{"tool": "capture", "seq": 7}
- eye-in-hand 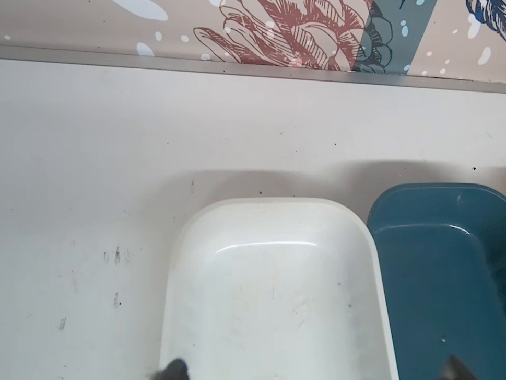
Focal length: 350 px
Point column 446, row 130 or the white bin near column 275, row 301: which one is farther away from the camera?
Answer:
point column 446, row 130
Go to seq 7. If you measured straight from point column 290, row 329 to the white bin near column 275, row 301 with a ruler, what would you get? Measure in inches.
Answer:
1.0
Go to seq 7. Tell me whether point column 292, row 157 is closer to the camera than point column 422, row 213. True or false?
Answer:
False.
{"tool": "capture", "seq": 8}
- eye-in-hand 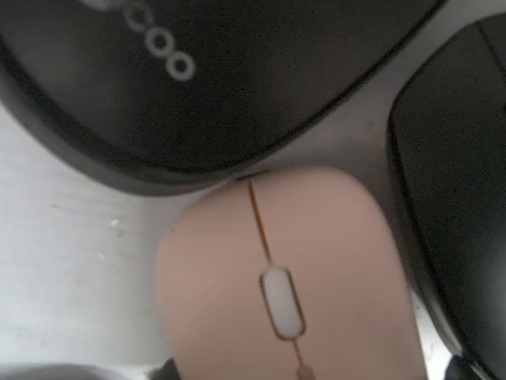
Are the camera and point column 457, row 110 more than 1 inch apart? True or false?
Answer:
True.
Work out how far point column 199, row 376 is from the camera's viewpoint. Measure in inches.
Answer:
3.1
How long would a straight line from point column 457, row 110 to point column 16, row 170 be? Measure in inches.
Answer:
3.8
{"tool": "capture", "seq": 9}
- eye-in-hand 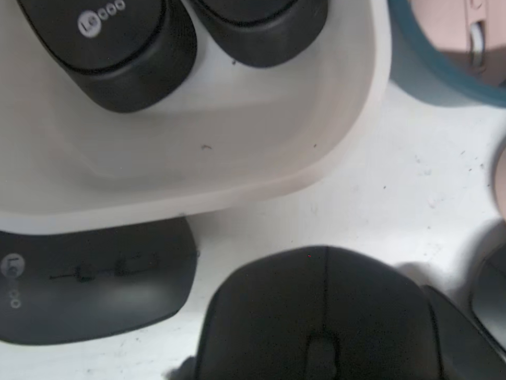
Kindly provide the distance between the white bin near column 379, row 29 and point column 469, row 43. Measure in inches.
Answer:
2.4
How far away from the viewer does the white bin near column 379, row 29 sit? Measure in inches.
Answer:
4.4
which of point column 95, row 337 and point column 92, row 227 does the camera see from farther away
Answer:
point column 95, row 337
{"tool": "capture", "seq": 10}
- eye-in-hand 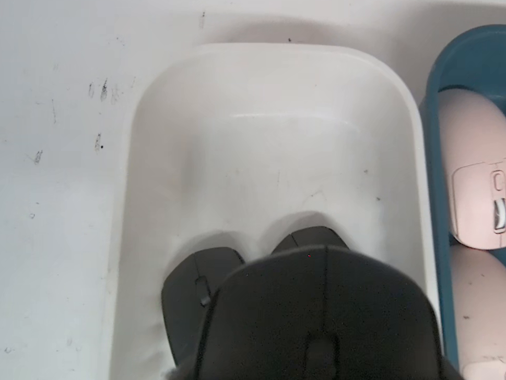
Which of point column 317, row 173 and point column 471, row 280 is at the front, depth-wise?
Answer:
point column 471, row 280
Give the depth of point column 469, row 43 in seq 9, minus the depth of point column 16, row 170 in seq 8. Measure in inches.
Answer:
2.0
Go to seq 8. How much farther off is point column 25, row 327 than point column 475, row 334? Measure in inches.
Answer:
1.4
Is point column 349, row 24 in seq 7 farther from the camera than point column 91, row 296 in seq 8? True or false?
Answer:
True.
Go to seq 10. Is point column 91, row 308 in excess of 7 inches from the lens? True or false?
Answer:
True.
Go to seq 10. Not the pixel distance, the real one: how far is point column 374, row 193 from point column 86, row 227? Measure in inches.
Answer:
7.8
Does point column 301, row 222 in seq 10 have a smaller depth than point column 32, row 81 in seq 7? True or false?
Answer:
True.
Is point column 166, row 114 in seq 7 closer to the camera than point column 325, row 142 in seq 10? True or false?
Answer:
False.
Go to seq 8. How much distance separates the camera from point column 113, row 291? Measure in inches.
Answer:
4.0
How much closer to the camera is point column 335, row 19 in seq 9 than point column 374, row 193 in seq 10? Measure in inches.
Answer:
3.2
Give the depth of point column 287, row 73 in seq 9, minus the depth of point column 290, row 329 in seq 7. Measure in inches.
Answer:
-5.5
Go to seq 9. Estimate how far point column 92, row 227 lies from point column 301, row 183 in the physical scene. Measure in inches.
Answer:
2.7
